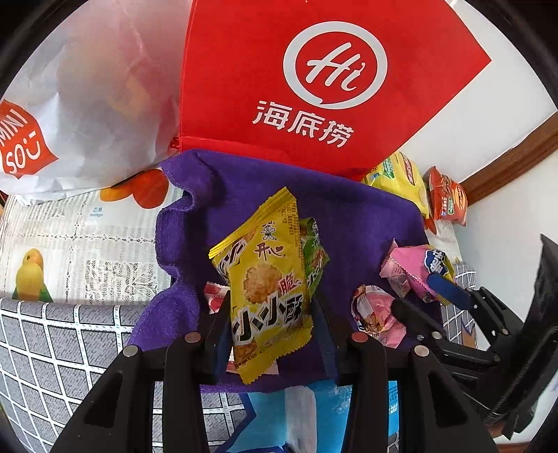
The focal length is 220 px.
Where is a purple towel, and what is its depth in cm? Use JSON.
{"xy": [359, 219], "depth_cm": 26.5}
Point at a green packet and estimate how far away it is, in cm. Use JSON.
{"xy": [316, 258], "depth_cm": 17.5}
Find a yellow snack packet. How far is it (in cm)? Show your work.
Location: (258, 258)
Edges: (230, 291), (306, 279)
Apparent span = sqrt((306 - 230)^2 + (291 - 279)^2) = 77 px
True span: about 3.7 cm
Distance = focal length * true span / apparent span = 220 * 3.7 / 77 = 10.6 cm
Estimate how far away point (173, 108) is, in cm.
18.3
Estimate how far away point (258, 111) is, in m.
0.160
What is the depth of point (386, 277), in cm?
24.9
